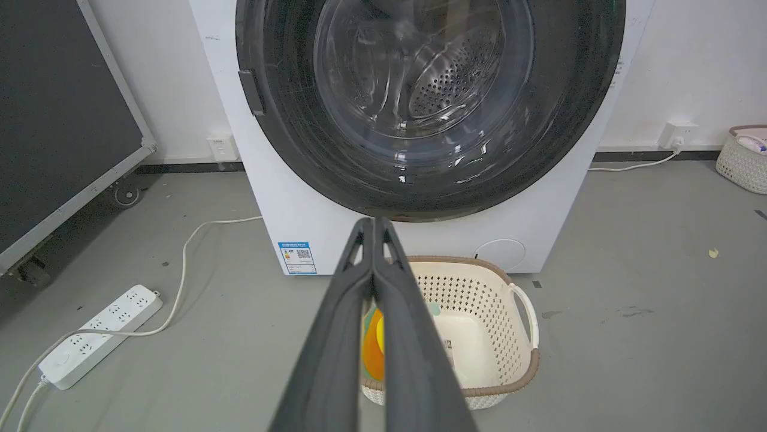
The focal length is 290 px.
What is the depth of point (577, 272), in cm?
70.3
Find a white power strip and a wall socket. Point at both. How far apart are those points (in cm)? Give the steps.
White power strip: at (84, 350), depth: about 58.7 cm
Wall socket: at (680, 131), depth: about 95.0 cm
Difference in the image plane: about 176.4 cm
Depth difference = 95.0 - 58.7 = 36.3 cm
Distance = sqrt(difference in the image plane^2 + depth difference^2) = sqrt(176.4^2 + 36.3^2) = 180.1 cm
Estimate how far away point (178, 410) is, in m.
0.518
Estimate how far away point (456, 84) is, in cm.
45.1
